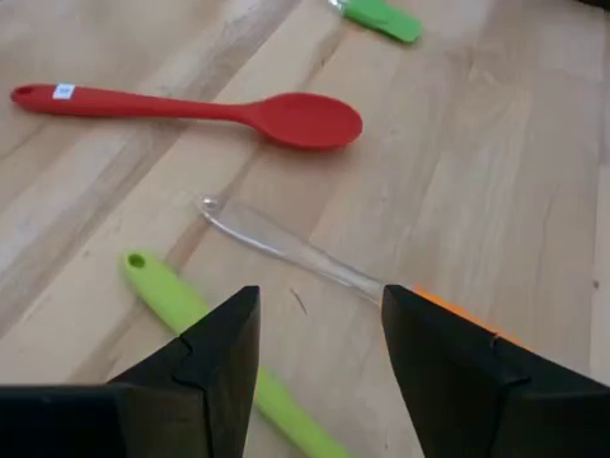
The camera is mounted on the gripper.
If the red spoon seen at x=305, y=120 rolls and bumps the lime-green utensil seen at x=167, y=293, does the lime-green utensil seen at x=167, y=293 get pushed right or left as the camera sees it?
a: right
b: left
b
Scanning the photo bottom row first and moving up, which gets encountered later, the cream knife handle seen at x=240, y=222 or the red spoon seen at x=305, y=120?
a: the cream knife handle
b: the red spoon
b
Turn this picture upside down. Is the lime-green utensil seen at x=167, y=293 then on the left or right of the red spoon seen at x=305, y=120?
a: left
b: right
b
